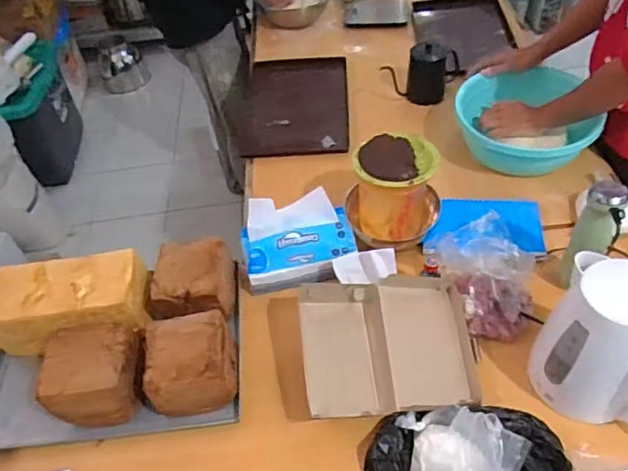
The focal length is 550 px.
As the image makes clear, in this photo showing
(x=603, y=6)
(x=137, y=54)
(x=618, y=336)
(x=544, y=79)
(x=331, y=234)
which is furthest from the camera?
(x=137, y=54)

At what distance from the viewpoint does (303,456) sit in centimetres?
74.3

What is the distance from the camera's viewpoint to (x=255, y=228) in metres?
0.906

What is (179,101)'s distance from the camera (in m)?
2.563

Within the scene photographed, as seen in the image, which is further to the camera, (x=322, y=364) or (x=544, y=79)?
(x=544, y=79)

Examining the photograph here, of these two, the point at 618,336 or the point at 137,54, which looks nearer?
the point at 618,336

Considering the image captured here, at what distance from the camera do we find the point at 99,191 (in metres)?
2.108

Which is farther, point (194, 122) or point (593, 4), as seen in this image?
point (194, 122)

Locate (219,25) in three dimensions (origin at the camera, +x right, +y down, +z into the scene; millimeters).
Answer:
(-259, -577, 1556)

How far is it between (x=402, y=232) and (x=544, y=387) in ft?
1.109

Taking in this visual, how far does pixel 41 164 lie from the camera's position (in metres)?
2.011

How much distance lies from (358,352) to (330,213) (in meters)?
0.236

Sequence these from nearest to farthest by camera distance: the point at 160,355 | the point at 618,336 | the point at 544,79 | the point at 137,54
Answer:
the point at 618,336 → the point at 160,355 → the point at 544,79 → the point at 137,54

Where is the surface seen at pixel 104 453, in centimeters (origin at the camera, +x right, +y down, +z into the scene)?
(-29.5, 30.7, 77.5)

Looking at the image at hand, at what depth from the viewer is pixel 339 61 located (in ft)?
4.412

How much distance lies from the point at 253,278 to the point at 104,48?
2.062 m

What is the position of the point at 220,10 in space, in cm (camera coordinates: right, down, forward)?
(-25.2, -60.5, 152.9)

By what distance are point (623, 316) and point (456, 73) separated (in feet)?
2.502

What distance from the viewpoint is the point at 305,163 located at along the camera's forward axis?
116.1 cm

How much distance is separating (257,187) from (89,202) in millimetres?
1183

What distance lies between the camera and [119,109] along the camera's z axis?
8.358 feet

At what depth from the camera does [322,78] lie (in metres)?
1.296

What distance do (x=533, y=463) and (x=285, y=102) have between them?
2.953ft
